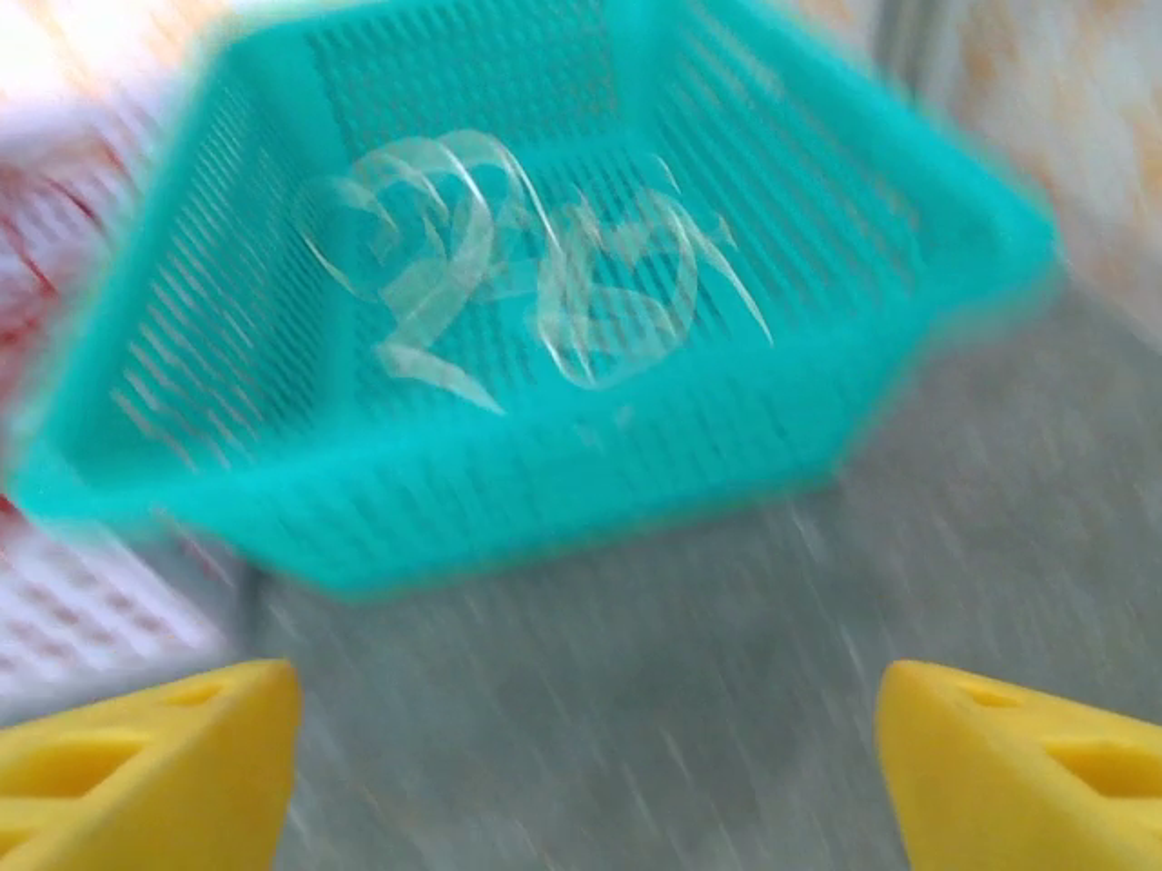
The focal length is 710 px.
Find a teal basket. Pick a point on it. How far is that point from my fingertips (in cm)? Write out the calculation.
Where the fingertips would meet: at (591, 696), depth ≈ 9.3 cm
Teal basket: at (227, 407), depth ≈ 23.7 cm
Forward = object depth − fingertip depth = 23.7 − 9.3 = 14.4 cm
Right of the fingertips ≈ -12.1 cm
Down from the fingertips ≈ -4.3 cm
Distance = √(forward² + right² + down²) = √(14.4² + (-12.1)² + (-4.3)²) = 19.3 cm
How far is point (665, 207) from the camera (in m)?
0.38
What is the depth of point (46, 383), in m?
0.18
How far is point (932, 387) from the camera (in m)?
0.28
